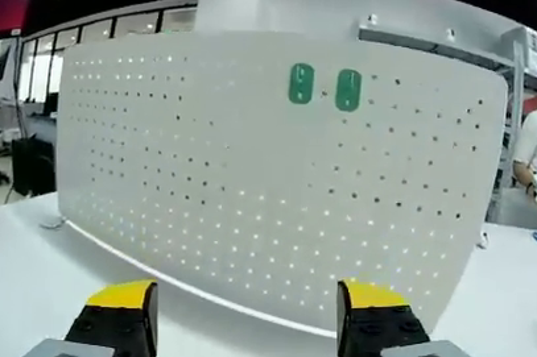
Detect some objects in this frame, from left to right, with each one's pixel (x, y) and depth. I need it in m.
computer monitor: [50, 106]; 2.379 m
white pegboard: [255, 173]; 0.325 m
green plastic hook: [301, 74]; 0.291 m
green plastic hook: [348, 86]; 0.274 m
metal shelf: [407, 42]; 1.896 m

